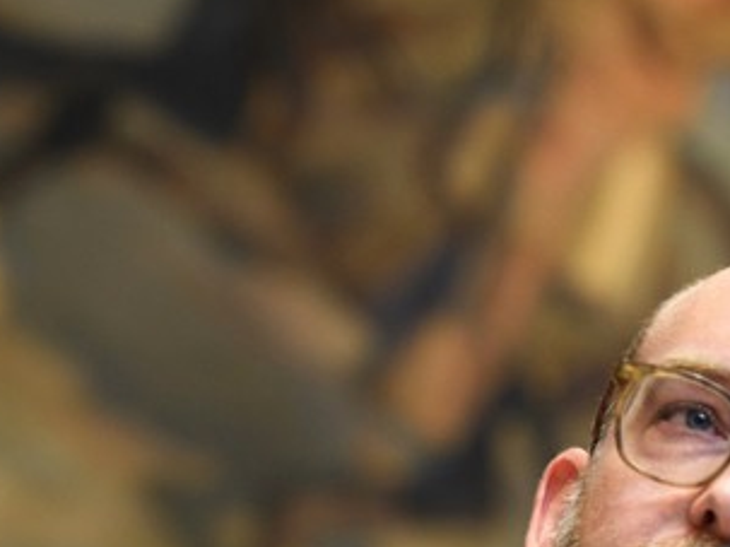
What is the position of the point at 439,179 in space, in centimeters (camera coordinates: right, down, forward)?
(20, -25, 665)

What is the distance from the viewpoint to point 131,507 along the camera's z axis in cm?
668

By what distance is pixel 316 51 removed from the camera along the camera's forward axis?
6.73 metres

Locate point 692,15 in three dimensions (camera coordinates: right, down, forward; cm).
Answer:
(84, -66, 653)

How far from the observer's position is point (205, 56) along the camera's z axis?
6.80m

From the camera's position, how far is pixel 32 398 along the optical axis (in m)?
6.76

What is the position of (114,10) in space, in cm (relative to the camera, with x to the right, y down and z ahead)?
(-69, -72, 686)

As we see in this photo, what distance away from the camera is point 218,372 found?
21.8ft

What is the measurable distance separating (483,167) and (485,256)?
0.77ft

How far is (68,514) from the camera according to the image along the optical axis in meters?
6.70

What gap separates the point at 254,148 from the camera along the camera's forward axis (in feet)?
22.1

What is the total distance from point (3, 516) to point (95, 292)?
0.65 m

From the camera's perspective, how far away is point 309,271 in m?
6.67

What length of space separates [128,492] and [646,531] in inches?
160

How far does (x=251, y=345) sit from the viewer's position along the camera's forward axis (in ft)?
21.8

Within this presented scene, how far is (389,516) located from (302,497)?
0.23m

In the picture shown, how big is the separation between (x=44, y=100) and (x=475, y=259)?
4.17ft

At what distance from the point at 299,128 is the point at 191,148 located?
0.30 metres
